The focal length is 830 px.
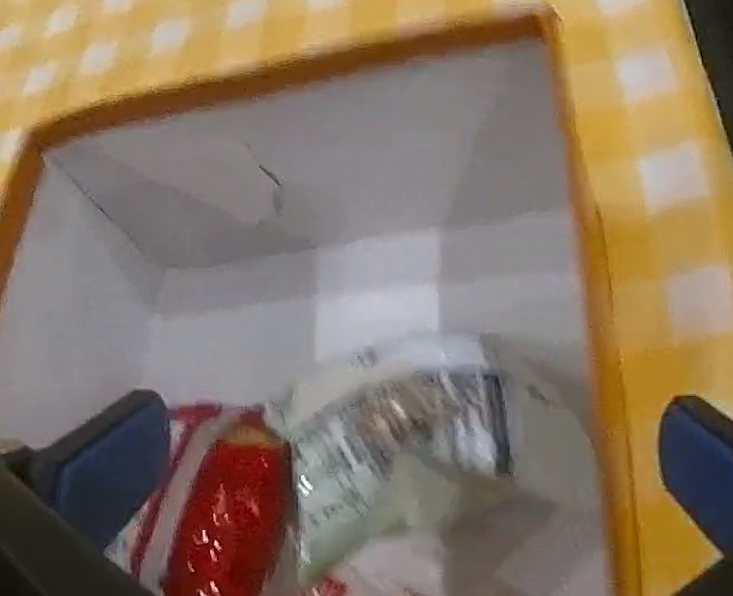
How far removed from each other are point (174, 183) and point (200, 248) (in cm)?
4.5

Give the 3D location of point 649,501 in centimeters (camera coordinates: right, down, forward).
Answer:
(9.4, 7.0, 26.5)

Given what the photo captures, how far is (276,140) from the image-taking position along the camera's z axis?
310 mm

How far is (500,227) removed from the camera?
0.343m

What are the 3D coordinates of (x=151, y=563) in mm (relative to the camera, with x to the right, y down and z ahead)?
(-77, 95, 282)

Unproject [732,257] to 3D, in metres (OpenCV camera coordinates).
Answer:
(0.140, -0.013, 0.301)

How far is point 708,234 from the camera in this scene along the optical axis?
30.9cm

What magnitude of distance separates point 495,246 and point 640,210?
62 millimetres

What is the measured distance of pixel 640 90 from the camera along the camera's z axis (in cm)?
35.7

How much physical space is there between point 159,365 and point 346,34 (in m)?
0.208

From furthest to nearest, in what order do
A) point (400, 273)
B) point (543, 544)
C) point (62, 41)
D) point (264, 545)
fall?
1. point (62, 41)
2. point (400, 273)
3. point (264, 545)
4. point (543, 544)

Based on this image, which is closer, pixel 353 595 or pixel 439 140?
pixel 353 595

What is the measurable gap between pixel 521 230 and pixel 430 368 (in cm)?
10.1

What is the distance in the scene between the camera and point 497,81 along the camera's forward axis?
277 millimetres

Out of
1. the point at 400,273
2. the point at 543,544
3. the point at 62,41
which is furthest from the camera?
the point at 62,41

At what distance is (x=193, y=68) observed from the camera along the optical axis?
47.1 centimetres

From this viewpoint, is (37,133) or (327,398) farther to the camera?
(37,133)

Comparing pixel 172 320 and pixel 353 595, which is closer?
pixel 353 595

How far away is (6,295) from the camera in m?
0.292

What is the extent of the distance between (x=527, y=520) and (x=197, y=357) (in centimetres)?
17.4

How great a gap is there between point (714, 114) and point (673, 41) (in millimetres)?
49

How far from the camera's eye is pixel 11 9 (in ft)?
1.980

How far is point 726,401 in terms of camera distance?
273 mm
